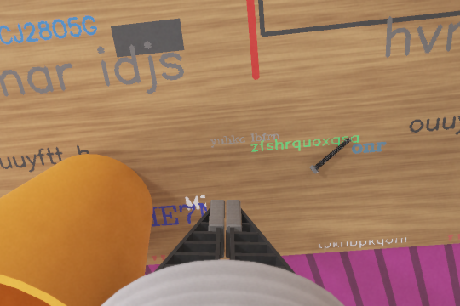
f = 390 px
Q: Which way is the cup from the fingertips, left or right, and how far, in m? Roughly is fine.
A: left by 0.05 m
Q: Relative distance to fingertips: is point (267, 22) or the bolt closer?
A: the bolt
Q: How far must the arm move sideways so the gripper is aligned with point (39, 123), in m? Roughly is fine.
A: left by 0.10 m
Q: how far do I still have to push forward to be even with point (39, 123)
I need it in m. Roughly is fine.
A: about 0.04 m
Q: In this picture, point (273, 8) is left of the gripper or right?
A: right
